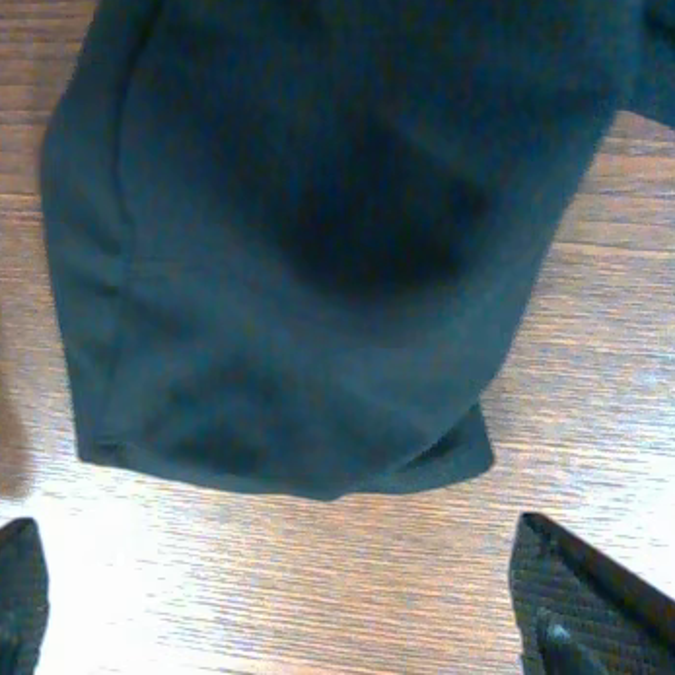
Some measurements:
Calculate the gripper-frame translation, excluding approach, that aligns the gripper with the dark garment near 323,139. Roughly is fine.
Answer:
1 cm to the right / 5 cm up
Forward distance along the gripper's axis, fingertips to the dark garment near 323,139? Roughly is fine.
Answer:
9 cm
